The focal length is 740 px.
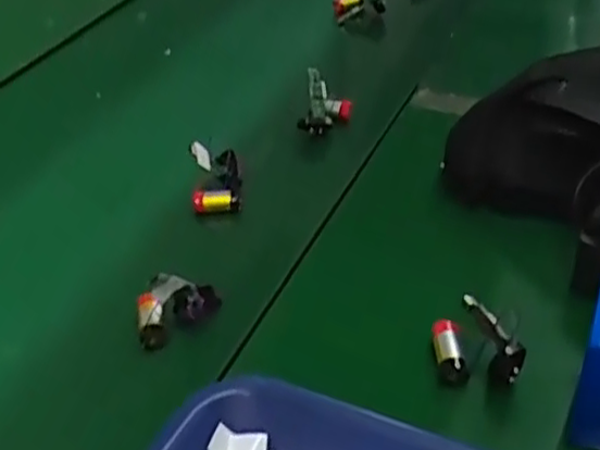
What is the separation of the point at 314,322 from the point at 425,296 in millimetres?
94

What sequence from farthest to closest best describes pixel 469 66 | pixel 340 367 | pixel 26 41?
pixel 26 41
pixel 469 66
pixel 340 367

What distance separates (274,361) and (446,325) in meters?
0.19

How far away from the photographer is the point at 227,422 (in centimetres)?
38.6

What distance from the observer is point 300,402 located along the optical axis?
37.8cm

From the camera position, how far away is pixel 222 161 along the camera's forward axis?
588 millimetres

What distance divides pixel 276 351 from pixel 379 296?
117 mm

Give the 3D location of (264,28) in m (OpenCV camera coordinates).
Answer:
(-0.032, -0.180, 0.681)

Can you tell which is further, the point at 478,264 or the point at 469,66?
the point at 469,66

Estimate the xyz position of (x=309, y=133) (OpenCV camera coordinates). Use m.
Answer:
(0.008, -0.079, 0.638)

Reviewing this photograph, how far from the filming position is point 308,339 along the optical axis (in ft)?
1.81

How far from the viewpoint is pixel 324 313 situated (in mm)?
525

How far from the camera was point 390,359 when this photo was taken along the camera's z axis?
536 millimetres

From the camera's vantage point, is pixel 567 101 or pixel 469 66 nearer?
pixel 567 101

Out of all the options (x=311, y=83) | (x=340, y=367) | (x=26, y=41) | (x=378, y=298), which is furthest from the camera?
(x=26, y=41)

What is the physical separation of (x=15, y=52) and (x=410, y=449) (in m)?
0.70

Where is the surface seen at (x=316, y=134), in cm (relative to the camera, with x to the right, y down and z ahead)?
(1.5, -7.9, 64.2)

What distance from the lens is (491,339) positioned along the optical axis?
41.9 cm

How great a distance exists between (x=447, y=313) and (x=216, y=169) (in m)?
0.21

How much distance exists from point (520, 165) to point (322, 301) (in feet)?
0.58

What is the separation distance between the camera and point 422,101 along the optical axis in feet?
2.17

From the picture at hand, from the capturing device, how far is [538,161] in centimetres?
54.0

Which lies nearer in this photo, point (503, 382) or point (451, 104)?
point (503, 382)
